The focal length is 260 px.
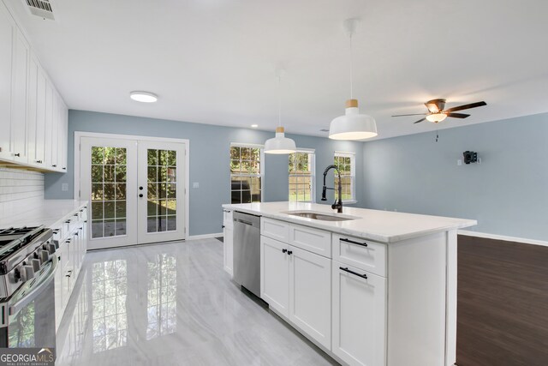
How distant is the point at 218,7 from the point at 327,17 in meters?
0.83

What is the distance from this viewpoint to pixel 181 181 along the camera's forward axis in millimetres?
5359

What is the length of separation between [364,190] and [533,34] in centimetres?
641

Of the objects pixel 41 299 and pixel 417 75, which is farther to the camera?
pixel 417 75

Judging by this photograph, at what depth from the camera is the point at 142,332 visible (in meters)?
2.13

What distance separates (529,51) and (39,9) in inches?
169

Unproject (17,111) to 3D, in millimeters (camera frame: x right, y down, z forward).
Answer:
(-2020, -560, 2070)

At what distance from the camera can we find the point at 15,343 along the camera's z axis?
990 millimetres

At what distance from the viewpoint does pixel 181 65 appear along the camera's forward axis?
2.87 meters

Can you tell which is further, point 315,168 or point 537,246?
point 315,168

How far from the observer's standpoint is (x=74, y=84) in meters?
3.40

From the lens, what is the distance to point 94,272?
349cm

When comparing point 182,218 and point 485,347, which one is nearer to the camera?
point 485,347

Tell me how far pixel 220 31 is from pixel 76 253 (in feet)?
9.01

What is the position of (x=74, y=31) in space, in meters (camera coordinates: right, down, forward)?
(-1.68, -1.28, 2.22)

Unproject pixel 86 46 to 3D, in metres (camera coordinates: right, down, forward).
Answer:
(-1.77, -1.28, 2.47)

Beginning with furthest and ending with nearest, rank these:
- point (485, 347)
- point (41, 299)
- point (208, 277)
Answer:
point (208, 277) → point (485, 347) → point (41, 299)

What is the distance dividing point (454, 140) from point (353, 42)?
5.14 meters

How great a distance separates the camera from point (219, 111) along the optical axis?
4734mm

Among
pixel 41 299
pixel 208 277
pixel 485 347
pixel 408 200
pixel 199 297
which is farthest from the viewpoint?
pixel 408 200

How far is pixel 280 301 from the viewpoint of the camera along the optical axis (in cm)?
226

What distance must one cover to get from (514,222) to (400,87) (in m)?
4.15

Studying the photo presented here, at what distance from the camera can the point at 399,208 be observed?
7469 mm
